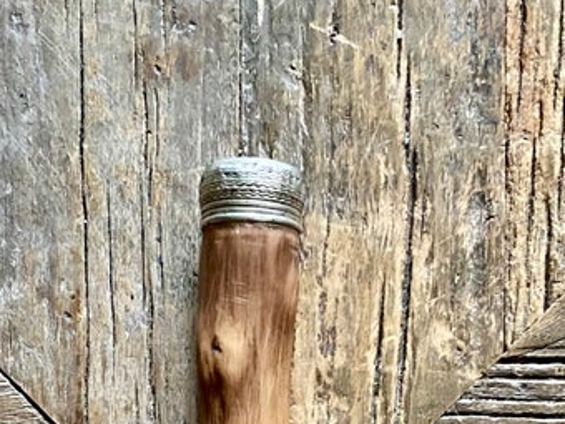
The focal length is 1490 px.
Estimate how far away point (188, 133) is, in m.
0.430
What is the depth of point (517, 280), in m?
0.430
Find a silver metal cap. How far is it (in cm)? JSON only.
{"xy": [251, 192], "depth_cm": 39.4}
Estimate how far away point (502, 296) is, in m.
0.430
